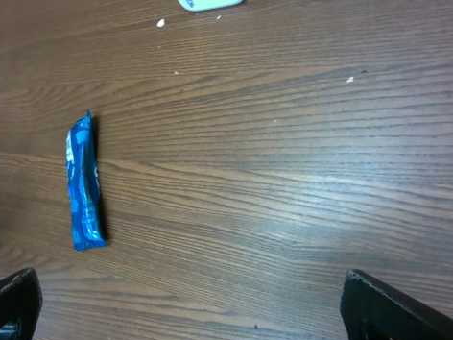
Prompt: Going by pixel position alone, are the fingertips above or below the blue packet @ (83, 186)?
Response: Below.

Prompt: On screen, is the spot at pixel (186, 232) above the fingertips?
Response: Yes.

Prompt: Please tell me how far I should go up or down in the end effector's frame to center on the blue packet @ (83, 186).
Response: Down by 127 mm.

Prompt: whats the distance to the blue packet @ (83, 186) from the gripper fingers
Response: Approx. 366 mm.

